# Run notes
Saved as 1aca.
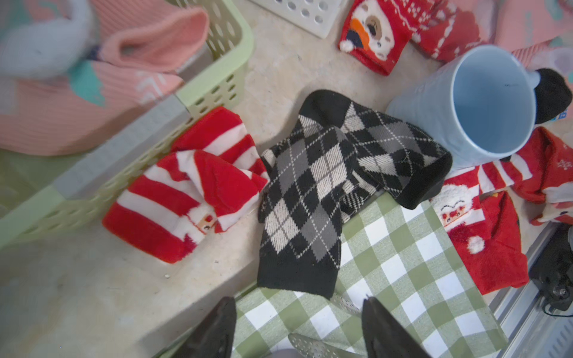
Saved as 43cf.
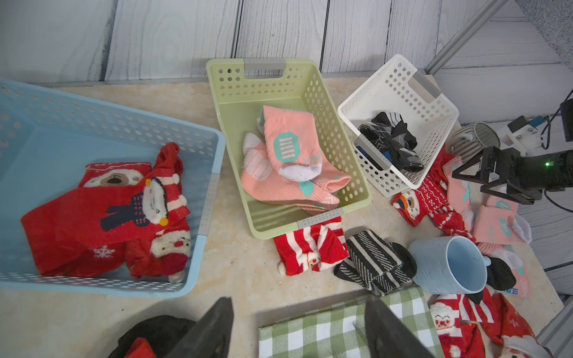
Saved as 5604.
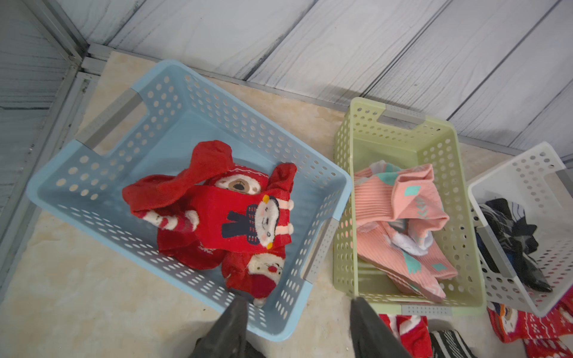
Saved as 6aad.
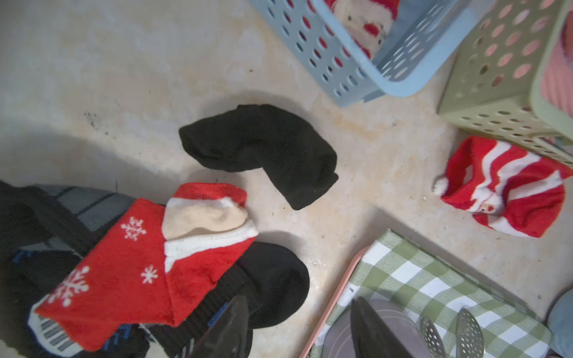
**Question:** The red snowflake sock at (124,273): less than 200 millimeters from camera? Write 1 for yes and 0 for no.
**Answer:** 1

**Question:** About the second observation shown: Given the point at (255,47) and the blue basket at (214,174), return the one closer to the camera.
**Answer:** The closer one is the blue basket at (214,174).

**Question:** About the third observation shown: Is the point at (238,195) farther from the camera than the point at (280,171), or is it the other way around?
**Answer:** The point at (280,171) is further away.

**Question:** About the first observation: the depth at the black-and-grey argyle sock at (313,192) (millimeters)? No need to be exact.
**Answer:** 172 millimeters, roughly.

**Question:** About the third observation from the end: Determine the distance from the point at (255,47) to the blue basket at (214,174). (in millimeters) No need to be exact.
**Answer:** roughly 296 millimeters

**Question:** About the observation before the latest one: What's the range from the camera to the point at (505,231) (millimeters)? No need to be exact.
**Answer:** Estimated at 375 millimeters.

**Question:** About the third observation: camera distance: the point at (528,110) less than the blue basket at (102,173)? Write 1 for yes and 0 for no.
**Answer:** 0

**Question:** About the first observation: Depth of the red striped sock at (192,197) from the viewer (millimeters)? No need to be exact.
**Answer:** Estimated at 176 millimeters.

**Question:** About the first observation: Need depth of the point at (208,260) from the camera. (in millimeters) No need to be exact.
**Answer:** Roughly 194 millimeters.

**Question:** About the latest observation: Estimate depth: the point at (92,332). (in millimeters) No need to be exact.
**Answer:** The point at (92,332) sits about 127 millimeters away.

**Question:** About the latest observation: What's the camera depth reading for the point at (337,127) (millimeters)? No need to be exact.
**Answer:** Maybe 193 millimeters.

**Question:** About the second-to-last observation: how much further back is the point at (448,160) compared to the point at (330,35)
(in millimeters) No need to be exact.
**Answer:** The gap is 50 millimeters.

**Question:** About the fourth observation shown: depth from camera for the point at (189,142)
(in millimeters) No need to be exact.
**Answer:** Approximately 151 millimeters.

